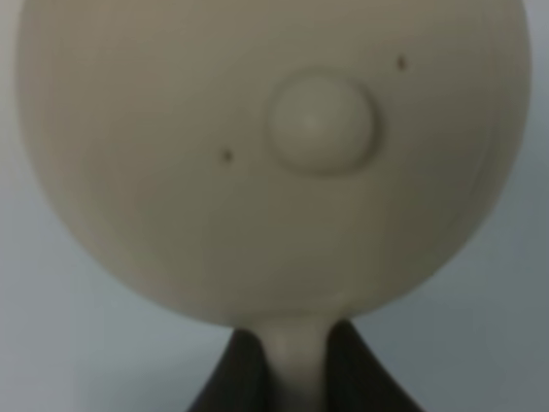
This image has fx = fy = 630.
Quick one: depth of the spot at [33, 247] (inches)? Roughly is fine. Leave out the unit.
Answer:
6
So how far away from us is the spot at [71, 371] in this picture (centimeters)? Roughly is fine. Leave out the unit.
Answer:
16
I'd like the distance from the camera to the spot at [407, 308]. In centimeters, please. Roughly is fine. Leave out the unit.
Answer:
18
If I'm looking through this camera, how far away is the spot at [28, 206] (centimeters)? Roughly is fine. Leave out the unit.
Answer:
15
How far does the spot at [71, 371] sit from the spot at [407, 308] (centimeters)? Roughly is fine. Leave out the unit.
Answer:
9
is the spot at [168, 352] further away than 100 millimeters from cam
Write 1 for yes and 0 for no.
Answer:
1
